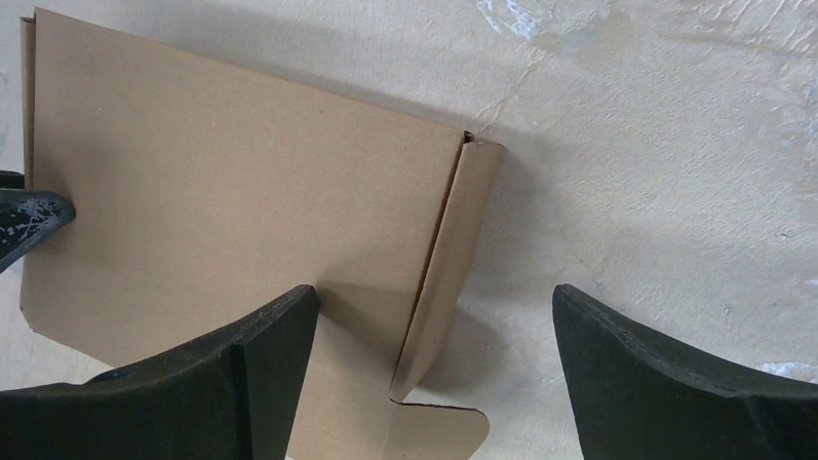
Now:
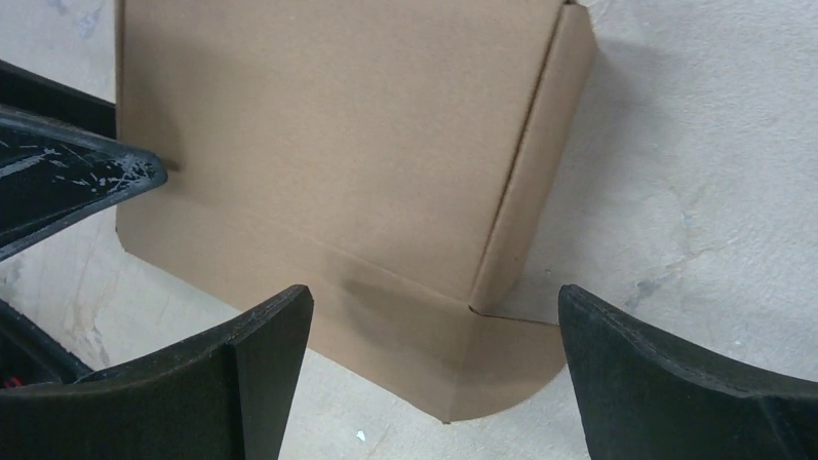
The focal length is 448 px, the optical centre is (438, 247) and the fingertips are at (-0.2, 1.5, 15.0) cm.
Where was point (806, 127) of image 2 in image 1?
[679, 201]
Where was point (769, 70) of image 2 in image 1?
[641, 156]
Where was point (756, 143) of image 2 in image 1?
[643, 217]
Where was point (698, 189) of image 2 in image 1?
[603, 260]
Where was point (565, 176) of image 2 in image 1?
[487, 259]
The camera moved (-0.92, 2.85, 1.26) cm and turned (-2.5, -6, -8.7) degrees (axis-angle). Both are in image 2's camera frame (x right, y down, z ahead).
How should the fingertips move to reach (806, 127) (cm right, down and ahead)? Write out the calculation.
In image 1: (679, 201)
Lens distortion: small
Corrected for the turn = (679, 201) rotated by (2.5, 6, 8.7) degrees = (750, 221)
Parallax in y = 221 - 127 = 94 px
Pixels from centre = 221 - 247 = -26 px
Depth = (focal length · move down - pixels from centre · move ahead) / parallax = (448 · 2.85 - (-26) · 1.26) / 94 = (1276.8 - (-32.76)) / 94 = 1309.56 / 94 = 13.9 cm
Right of the camera ≈ 11.6 cm
Down from the camera ≈ -3.8 cm
Offset = (right, down, depth) - fingertips = (11.6, -3.8, 13.9) - (-0.2, 1.5, 15.0) = (11.8, -5.3, -1.1) cm
Would the fingertips close on that exact spot? no
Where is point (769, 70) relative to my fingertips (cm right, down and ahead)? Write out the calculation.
In image 1: (641, 156)
Lens distortion: small
Corrected for the turn = (641, 156) rotated by (2.5, 6, 8.7) degrees = (717, 167)
Parallax in y = 167 - 70 = 97 px
Pixels from centre = 167 - 247 = -80 px
Depth = (focal length · move down - pixels from centre · move ahead) / parallax = (448 · 2.85 - (-80) · 1.26) / 97 = (1276.8 - (-100.8)) / 97 = 1377.6 / 97 = 14.2 cm
Right of the camera ≈ 10.7 cm
Down from the camera ≈ -5.7 cm
Offset = (right, down, depth) - fingertips = (10.7, -5.7, 14.2) - (-0.2, 1.5, 15.0) = (10.9, -7.2, -0.8) cm
Would the fingertips close on that exact spot? no
